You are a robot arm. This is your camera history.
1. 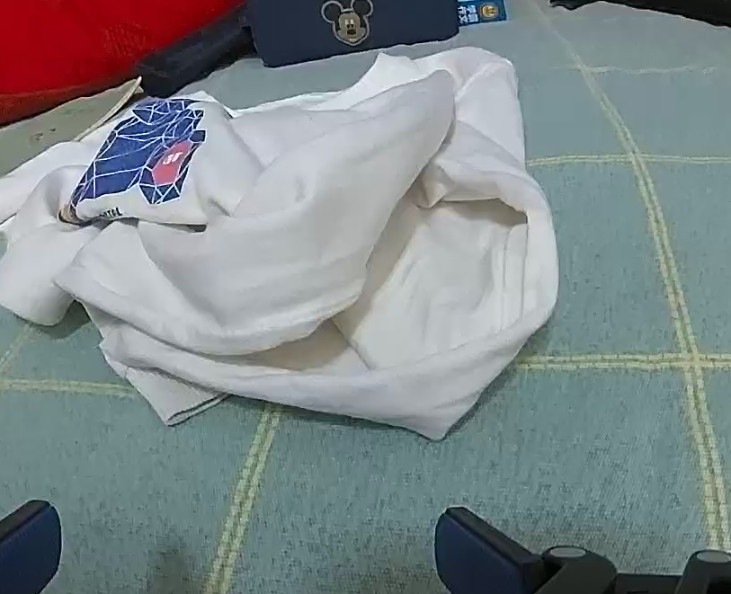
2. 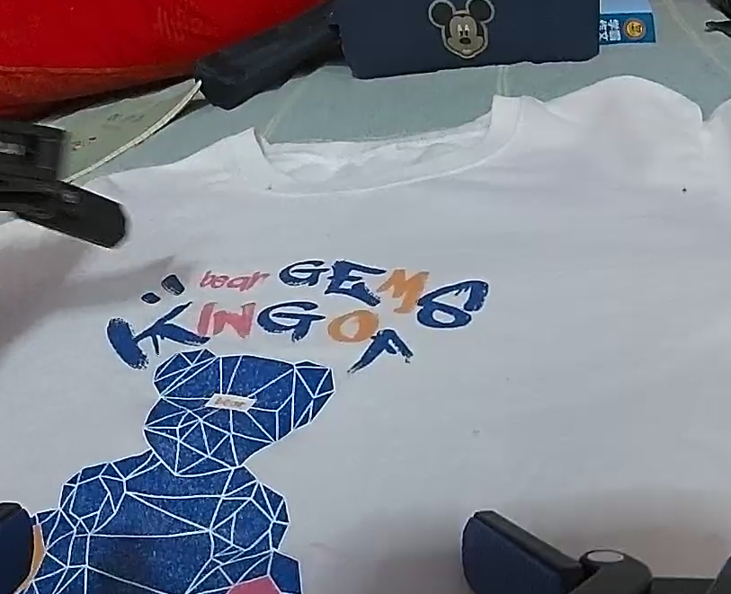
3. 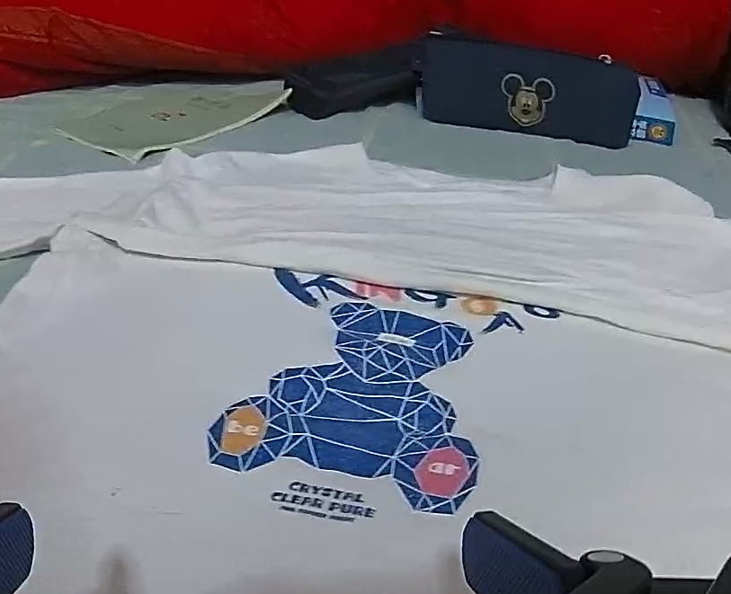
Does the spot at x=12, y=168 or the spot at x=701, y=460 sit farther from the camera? the spot at x=12, y=168
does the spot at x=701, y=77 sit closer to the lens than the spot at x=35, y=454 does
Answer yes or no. no
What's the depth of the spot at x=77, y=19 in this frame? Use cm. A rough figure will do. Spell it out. sixty-nine centimetres
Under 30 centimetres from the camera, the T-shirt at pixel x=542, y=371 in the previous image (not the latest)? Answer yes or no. yes
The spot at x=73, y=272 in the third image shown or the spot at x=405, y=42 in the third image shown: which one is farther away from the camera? the spot at x=405, y=42 in the third image shown
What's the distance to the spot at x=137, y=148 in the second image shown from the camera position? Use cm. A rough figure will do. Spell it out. forty-nine centimetres
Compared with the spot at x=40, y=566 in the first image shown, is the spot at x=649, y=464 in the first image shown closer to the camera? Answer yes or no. no
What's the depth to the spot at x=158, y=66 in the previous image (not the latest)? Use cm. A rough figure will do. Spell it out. sixty-four centimetres
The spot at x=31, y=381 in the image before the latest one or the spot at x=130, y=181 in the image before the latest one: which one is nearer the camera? the spot at x=31, y=381 in the image before the latest one
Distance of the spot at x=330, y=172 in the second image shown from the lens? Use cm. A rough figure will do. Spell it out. thirty-four centimetres
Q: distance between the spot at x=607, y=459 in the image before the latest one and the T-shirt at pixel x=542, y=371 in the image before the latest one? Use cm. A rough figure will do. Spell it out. four centimetres
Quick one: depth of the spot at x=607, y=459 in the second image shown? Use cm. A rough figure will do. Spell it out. sixteen centimetres
